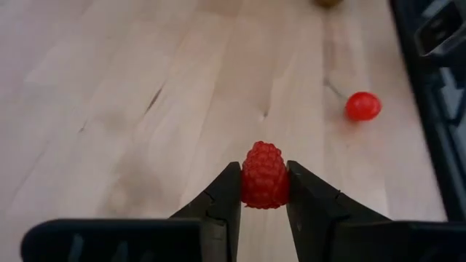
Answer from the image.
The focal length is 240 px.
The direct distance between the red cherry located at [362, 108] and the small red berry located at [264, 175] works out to 136 mm.
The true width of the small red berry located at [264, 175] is 18 mm.
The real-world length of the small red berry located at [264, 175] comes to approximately 28 mm.
